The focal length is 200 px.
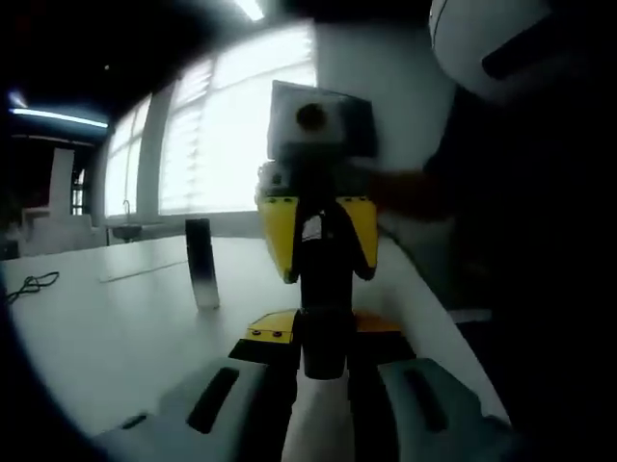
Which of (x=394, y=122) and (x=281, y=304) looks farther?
(x=394, y=122)

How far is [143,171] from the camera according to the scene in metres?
1.864

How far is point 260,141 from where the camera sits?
4.579 ft

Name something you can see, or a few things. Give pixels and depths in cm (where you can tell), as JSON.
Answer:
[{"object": "white table", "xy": [116, 327]}, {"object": "slim cosmetic bottle", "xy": [323, 348], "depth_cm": 9.3}, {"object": "black cable", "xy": [29, 286]}]

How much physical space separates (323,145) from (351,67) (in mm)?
1487

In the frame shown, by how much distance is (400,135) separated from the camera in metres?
1.115

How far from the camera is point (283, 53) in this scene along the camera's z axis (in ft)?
4.294

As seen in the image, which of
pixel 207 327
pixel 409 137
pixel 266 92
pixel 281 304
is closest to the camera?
pixel 207 327

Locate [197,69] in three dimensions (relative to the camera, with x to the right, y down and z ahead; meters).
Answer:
(-1.381, -1.807, 1.579)

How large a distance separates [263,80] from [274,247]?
179.1 centimetres

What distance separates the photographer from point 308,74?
49.79 inches

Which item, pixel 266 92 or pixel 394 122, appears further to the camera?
pixel 266 92

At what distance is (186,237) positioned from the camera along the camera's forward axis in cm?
23.0

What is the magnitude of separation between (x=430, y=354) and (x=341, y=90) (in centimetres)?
149.7

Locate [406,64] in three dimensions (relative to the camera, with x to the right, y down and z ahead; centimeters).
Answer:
(67.2, -117.3, 104.3)

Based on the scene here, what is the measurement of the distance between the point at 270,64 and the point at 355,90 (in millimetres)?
824

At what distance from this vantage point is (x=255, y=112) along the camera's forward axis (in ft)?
4.585

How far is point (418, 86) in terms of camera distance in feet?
3.409
